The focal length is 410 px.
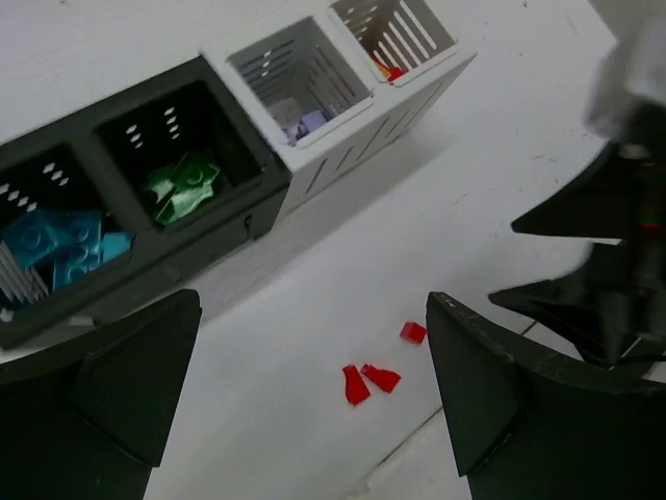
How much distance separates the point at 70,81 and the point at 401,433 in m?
0.451

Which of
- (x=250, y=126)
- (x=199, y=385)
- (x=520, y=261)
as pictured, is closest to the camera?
(x=250, y=126)

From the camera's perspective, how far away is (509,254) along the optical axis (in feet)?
1.478

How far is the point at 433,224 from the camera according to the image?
0.435m

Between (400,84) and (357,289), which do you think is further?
(357,289)

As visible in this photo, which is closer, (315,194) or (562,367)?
(562,367)

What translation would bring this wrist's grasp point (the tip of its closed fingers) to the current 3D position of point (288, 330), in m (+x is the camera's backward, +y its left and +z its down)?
(-0.230, 0.028, 0.054)

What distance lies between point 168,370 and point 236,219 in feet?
0.492

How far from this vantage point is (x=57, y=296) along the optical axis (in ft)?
0.736

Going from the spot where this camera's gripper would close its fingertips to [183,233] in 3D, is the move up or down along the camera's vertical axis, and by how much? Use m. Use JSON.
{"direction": "up", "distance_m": 0.029}

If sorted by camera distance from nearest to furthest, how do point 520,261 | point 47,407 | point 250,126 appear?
1. point 47,407
2. point 250,126
3. point 520,261

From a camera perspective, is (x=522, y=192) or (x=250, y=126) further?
(x=522, y=192)

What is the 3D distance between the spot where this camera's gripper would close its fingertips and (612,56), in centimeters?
15.1

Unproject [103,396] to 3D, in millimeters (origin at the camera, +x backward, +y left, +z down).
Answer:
(-88, 48, 31)

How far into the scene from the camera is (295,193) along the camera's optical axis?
32.8 centimetres

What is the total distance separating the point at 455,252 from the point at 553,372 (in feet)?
1.226

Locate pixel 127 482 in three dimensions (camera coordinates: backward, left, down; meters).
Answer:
(-0.099, 0.048, 0.056)

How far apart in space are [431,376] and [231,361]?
19.5 cm

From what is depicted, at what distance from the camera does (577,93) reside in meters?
0.517

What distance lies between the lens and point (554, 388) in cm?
6.6

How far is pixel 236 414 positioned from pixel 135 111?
25.4 centimetres

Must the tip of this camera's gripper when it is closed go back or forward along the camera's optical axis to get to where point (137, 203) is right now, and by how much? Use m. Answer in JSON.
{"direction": "forward", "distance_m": 0.094}

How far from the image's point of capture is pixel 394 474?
37.5 cm

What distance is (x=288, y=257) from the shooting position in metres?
0.392

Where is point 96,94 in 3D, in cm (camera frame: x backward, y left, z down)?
(-37.6, 21.3, -14.8)

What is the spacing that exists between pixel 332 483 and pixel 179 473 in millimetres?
133

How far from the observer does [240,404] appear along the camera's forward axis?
35.9cm
